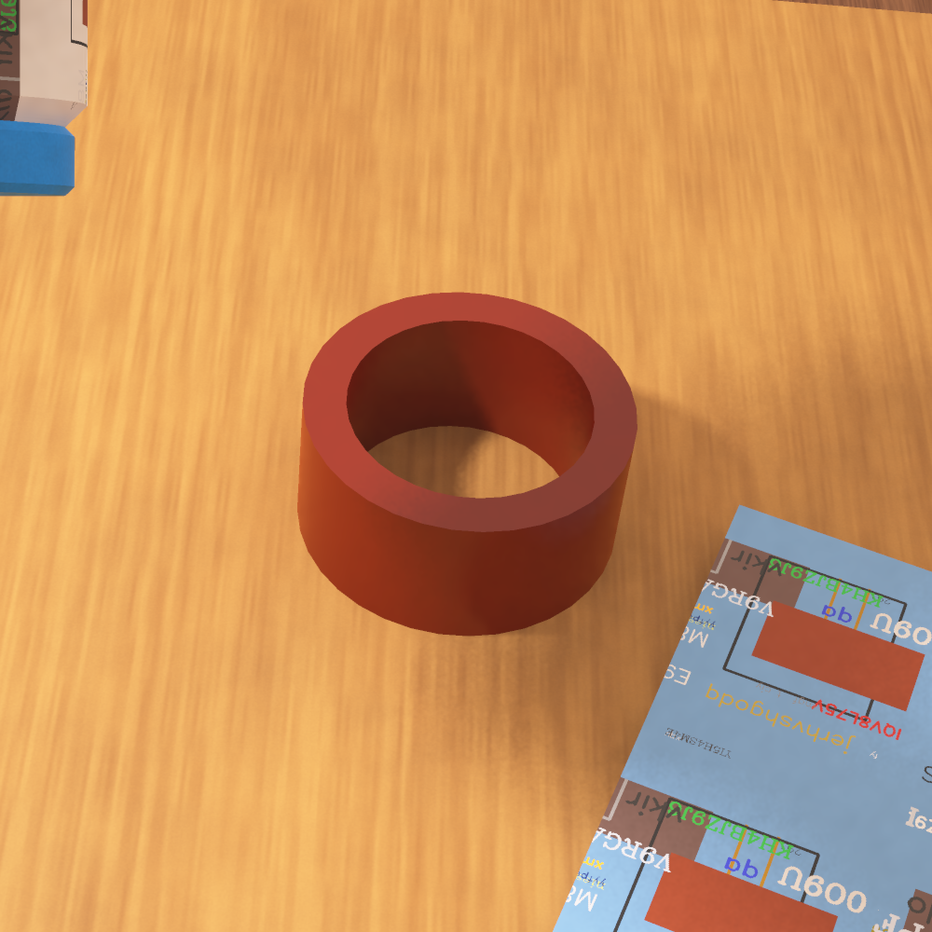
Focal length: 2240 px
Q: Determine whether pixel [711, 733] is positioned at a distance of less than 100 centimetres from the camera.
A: yes
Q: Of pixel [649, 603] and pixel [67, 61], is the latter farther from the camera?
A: no
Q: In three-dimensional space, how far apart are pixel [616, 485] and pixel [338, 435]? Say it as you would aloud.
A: eight centimetres
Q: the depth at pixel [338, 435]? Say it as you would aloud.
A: sixty-seven centimetres
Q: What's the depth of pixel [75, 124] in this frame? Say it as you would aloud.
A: eighty-three centimetres
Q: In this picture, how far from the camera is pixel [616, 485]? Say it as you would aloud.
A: sixty-seven centimetres
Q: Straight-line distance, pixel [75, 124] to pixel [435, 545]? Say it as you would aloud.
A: twenty-seven centimetres
